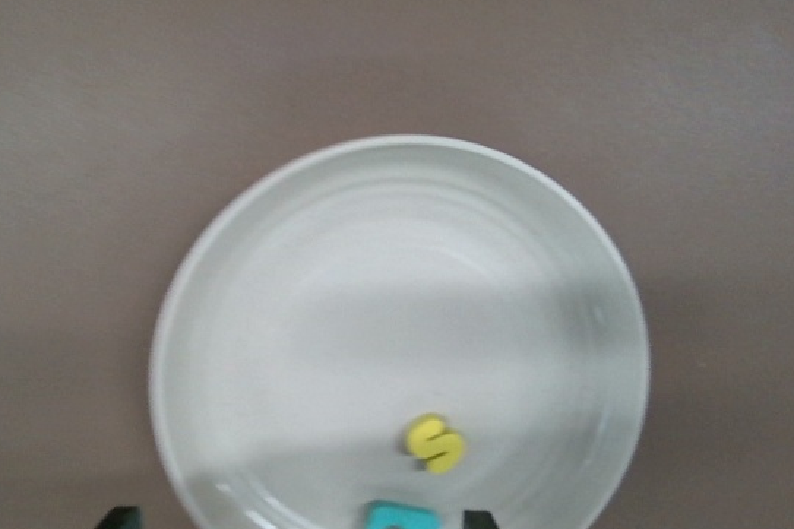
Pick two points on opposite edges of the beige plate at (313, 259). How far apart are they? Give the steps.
True span ~ 19.7 cm
Edges: (170, 478), (628, 270)
Apparent span = sqrt((628 - 170)**2 + (478 - 270)**2) = 503 px
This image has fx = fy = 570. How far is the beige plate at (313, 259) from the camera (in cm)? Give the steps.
Distance from the camera = focal length * true span / apparent span = 570 * 19.7 / 503 = 22.3 cm
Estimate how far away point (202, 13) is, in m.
0.219
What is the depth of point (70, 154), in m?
0.226
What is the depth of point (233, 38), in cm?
22.1
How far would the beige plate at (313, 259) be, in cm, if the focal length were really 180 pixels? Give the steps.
Distance from the camera = focal length * true span / apparent span = 180 * 19.7 / 503 = 7.0 cm
